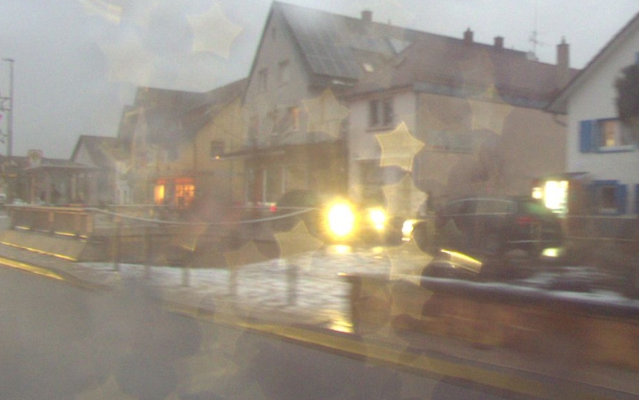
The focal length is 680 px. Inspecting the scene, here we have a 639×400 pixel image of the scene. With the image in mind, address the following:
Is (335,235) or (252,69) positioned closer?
(335,235)

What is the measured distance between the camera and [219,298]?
33.5 feet

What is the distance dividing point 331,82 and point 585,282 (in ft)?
108

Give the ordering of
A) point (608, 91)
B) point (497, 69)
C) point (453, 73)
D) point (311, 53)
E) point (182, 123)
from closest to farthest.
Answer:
1. point (608, 91)
2. point (453, 73)
3. point (497, 69)
4. point (311, 53)
5. point (182, 123)

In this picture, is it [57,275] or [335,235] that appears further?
[335,235]

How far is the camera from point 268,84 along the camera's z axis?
140ft

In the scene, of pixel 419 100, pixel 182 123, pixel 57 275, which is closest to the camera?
pixel 57 275

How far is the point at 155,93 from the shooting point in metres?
75.1

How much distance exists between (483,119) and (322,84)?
9685mm

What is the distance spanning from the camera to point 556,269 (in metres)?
7.07

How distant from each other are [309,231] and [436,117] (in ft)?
47.9

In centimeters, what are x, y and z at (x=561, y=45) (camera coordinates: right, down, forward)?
(1344, -836, 3641)

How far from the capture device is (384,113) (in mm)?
32883

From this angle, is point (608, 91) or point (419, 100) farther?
point (419, 100)

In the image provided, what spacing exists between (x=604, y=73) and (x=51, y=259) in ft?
59.7

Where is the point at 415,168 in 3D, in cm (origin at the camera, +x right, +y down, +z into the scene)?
(435, -139, 3058)

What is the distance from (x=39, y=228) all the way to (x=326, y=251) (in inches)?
278

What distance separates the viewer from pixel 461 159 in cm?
3154

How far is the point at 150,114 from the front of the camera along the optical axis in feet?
237

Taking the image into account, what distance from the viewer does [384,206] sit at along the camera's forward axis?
32489 millimetres

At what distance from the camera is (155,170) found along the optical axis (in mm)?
69417

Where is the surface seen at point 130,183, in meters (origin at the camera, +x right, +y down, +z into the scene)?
(-18.64, -1.73, 74.02)

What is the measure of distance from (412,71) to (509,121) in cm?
563
